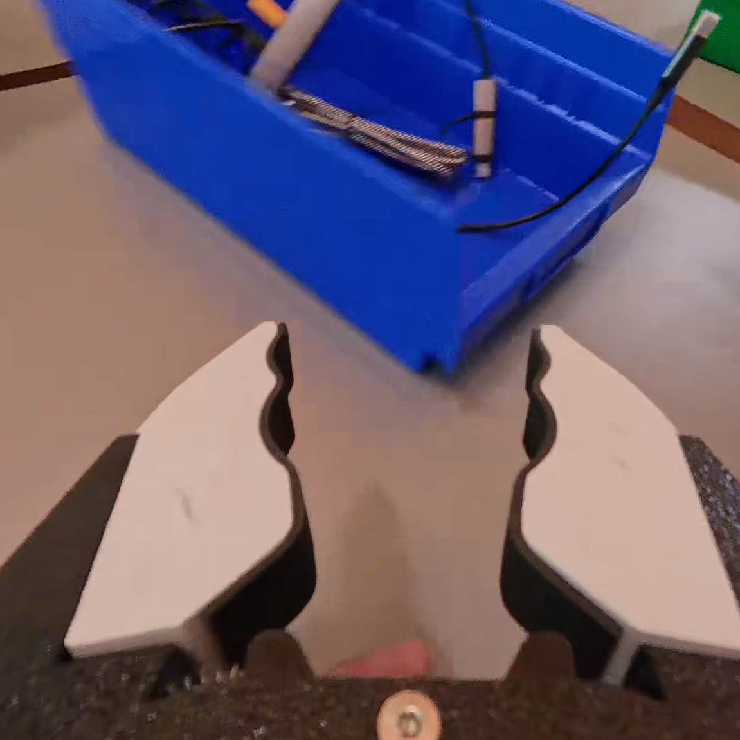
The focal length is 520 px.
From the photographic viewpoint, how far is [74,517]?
0.078 metres

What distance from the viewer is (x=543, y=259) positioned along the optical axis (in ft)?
0.772

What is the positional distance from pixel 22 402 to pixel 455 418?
186 millimetres

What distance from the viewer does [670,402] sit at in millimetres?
256

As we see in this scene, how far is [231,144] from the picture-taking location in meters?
0.236

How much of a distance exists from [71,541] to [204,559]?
0.063ft

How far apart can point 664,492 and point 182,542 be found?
70 millimetres

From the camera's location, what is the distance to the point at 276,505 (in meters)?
0.078

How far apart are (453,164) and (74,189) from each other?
0.225 m

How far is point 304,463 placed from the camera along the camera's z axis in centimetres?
22.3

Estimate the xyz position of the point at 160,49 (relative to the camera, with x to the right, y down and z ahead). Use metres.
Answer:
(-0.086, -0.134, 0.226)

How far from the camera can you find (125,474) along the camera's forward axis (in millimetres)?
85

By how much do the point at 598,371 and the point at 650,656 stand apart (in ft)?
0.189

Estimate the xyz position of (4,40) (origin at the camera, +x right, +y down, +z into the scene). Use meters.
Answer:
(-0.262, -0.239, 0.401)

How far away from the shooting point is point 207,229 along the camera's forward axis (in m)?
0.304

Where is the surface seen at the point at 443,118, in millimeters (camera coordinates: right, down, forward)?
(56, -185, 378)

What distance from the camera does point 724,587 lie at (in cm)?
6.2
